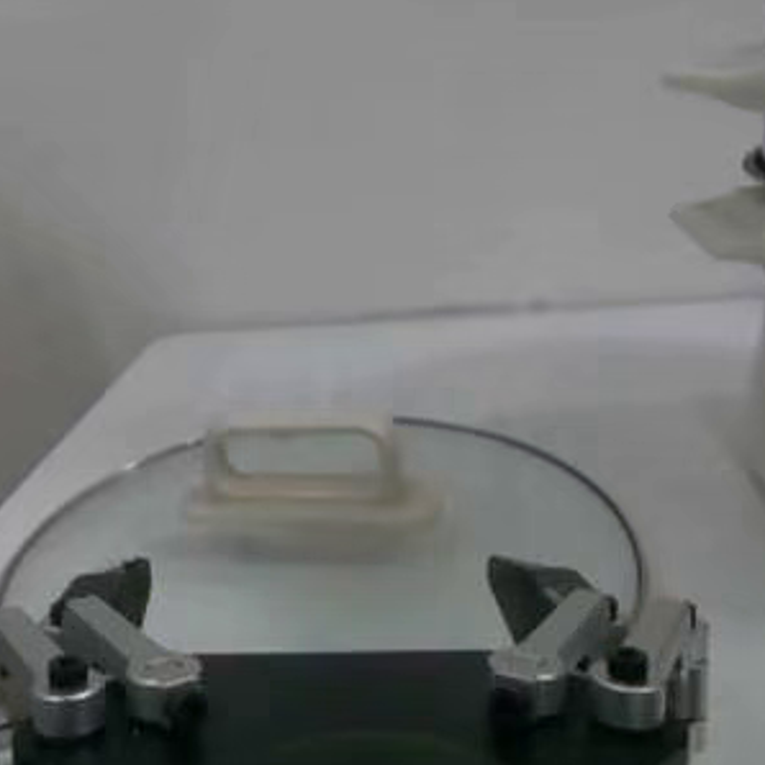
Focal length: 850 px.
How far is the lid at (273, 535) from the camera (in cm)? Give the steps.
Real span ≈ 28.7 cm
Edges: (34, 535), (630, 535)
Apparent span = 630 - 34 = 596 px
Depth = focal length × real span / apparent span = 850 × 28.7 / 596 = 40.9 cm
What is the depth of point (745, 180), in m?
0.636
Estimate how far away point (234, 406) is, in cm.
57.1
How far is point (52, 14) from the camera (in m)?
0.672
